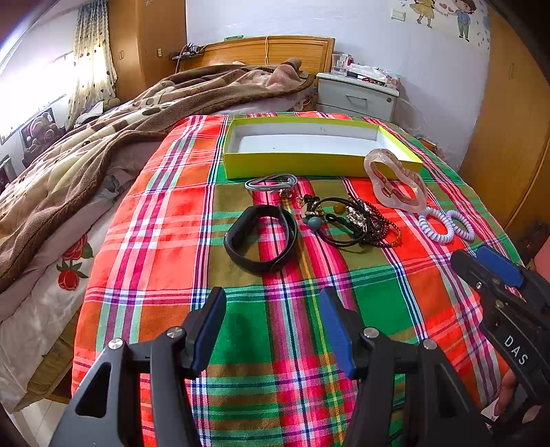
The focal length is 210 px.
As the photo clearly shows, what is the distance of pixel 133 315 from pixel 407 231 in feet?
0.853

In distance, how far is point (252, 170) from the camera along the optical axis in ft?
0.779

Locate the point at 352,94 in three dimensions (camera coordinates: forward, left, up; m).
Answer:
(0.774, -0.378, 0.662)

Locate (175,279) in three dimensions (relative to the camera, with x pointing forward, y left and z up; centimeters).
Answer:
(15.0, 7.5, -3.4)

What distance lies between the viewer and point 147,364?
60 millimetres

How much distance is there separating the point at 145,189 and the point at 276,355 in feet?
0.781

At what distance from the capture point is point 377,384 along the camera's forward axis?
1.91 inches

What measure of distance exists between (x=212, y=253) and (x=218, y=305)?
0.073m

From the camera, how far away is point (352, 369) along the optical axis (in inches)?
2.43

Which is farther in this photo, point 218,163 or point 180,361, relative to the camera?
point 218,163

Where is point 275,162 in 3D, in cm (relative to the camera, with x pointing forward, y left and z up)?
(23.1, -0.4, 8.4)

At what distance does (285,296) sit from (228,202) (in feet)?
0.384

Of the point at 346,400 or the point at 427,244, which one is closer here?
the point at 346,400

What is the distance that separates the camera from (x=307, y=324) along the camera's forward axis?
0.428 ft

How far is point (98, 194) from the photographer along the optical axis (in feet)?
1.099

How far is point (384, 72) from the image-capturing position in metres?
0.827

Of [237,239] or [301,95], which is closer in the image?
[237,239]

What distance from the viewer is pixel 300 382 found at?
0.105m

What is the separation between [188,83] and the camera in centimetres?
98.3

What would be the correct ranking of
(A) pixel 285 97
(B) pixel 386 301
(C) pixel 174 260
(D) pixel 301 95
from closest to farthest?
(B) pixel 386 301 → (C) pixel 174 260 → (A) pixel 285 97 → (D) pixel 301 95

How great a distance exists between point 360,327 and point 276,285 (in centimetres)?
7.9

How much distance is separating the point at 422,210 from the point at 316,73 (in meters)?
1.321

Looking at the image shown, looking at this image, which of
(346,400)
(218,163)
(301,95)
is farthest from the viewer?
(301,95)
